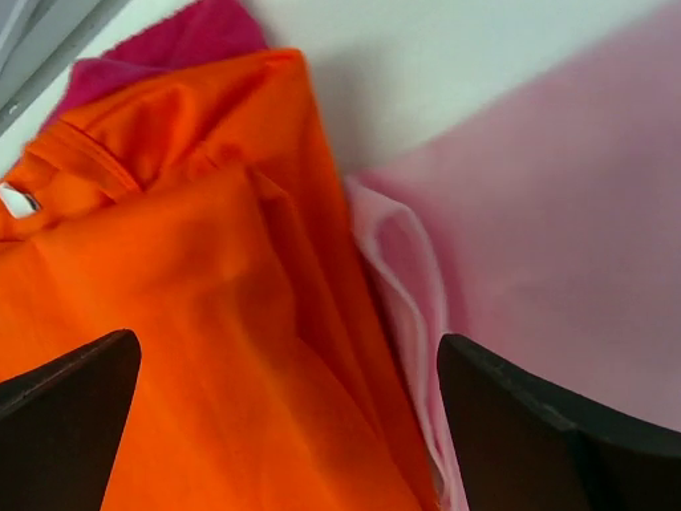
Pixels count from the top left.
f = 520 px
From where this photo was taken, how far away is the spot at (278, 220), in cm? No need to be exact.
16 centimetres.

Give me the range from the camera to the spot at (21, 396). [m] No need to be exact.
0.09 metres.

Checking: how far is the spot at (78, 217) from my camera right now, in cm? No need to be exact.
19 centimetres.

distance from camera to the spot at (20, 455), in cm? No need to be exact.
8 centimetres.

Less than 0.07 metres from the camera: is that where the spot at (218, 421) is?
Nope.

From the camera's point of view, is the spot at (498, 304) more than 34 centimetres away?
Nope.

